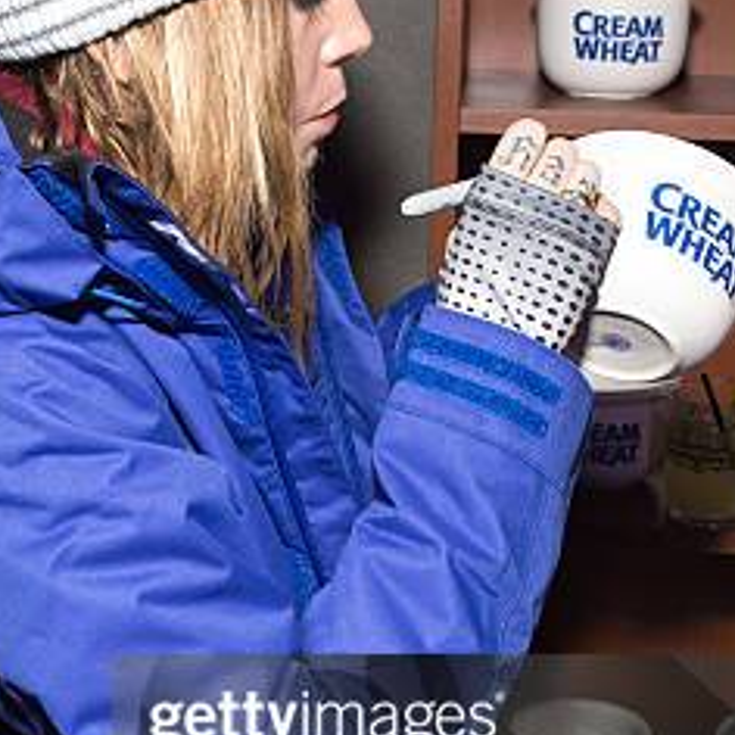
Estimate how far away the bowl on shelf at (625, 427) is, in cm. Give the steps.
Edges: (629, 385), (629, 487)
Actual size: about 8.5 cm
Size in the image = 487 - 385 = 102 px
Focal length: about 2090 px
Depth = focal length * actual size / size in the image = 2090 * 8.5 / 102 = 174.2 cm
